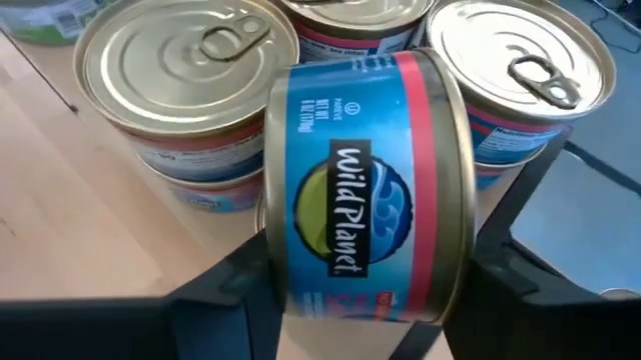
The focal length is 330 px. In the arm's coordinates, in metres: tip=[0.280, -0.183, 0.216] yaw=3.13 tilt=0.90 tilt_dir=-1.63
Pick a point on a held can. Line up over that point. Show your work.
Held can: pixel (366, 190)
Spot straight below the gripper: (352, 236)
Gap right in the image ≈ -0.004 m
Gap up in the image ≈ -0.006 m (measured in the arm's xy plane; from this camera angle, the point appears above the landing spot)
Image right, in the arm's axes = (cos(yaw), sin(yaw)) = (cos(3.13), sin(3.13)) = (-1.000, 0.012)
Image up, in the arm's axes = (-sin(yaw), cos(yaw)) = (-0.012, -1.000)
Move = gap right × image right + gap up × image up = -0.004 × (-1.000, 0.012) + (-0.006) × (-0.012, -1.000) = (0.004, 0.006) m
Goal = tip + move = (0.280, -0.183) + (0.004, 0.006) = (0.284, -0.177) m
Distance to move = √(0.004² + 0.006²) = 0.007 m
Lined up to begin with (within 0.02 m)? 0.007 < 0.02, so yes
